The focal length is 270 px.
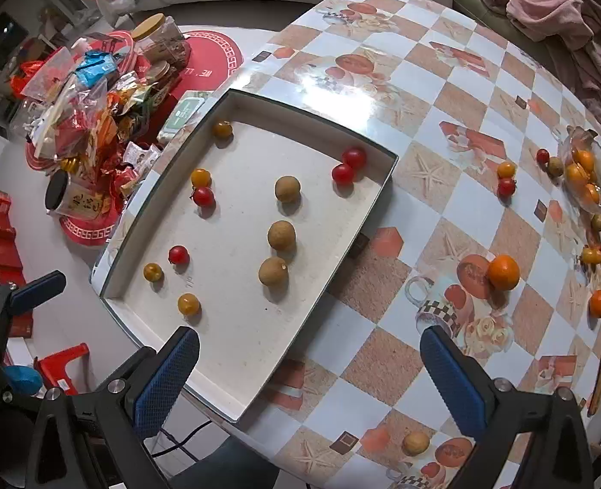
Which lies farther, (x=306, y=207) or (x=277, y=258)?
(x=306, y=207)

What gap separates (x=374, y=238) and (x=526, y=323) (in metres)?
0.208

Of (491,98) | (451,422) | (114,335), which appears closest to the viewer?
(451,422)

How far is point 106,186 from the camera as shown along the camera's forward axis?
0.523m

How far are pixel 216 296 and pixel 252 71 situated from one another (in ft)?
0.980

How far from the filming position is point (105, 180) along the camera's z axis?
0.510 meters

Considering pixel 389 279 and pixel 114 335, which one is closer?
pixel 389 279

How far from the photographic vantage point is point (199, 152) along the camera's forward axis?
285 mm

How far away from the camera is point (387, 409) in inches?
8.46

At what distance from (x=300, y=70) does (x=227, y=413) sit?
1.319ft

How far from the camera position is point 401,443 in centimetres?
20.4

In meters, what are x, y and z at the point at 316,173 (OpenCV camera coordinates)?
(0.016, -0.072, 0.263)

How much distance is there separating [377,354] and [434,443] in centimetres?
13.3

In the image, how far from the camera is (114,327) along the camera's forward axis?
923 millimetres

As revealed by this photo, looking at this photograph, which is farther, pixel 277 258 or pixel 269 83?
pixel 269 83

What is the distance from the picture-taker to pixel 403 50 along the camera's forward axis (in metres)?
0.285

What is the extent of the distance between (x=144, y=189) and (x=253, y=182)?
15.7 cm

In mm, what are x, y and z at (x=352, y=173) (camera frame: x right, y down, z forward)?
(49, -68, 244)

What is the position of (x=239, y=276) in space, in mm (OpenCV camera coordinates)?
(-59, 31, 251)

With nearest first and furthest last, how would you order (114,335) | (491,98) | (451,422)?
(451,422) → (491,98) → (114,335)

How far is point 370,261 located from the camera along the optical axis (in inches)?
9.60

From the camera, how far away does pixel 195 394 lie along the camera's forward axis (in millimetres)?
206

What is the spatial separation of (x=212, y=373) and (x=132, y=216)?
0.216m
